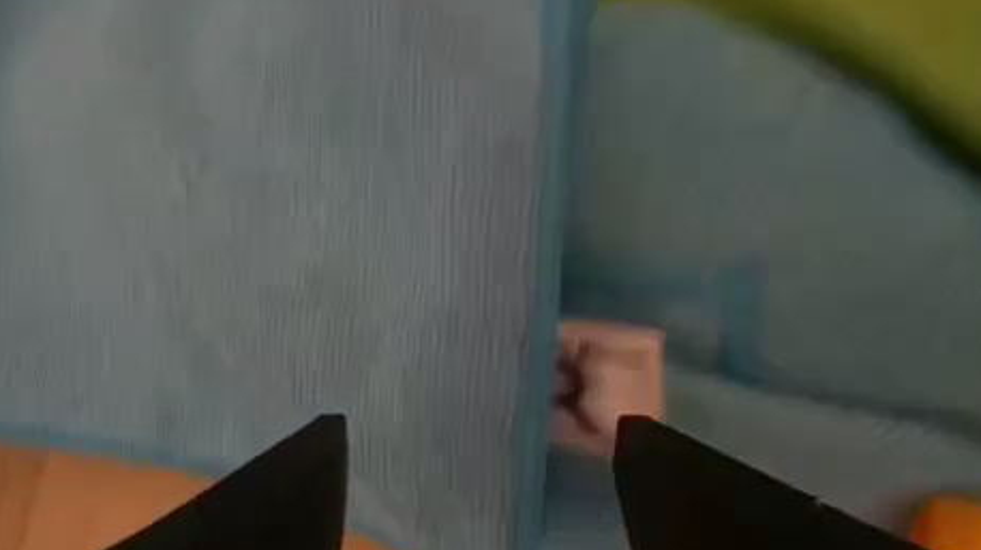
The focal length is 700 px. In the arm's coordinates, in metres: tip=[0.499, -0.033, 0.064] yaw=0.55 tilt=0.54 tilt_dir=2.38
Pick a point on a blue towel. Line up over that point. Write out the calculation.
Blue towel: pixel (889, 334)
Spot straight below the gripper: (502, 455)
Error right in the image ≈ 0.066 m
Error up in the image ≈ 0.019 m
Image right, in the arm's axes = (cos(yaw), sin(yaw)) = (cos(0.55), sin(0.55)) = (0.853, 0.523)
Image up, in the arm's axes = (-sin(yaw), cos(yaw)) = (-0.523, 0.853)
Move = error right × image right + error up × image up = 0.066 × (0.853, 0.523) + 0.019 × (-0.523, 0.853) = (0.046, 0.051) m
Target = tip + move = (0.499, -0.033) + (0.046, 0.051) = (0.545, 0.018) m
Distance to move = √(0.046² + 0.051²) = 0.069 m
Lined up before the move (within 0.02 m)? 0.069 ≥ 0.02, so no
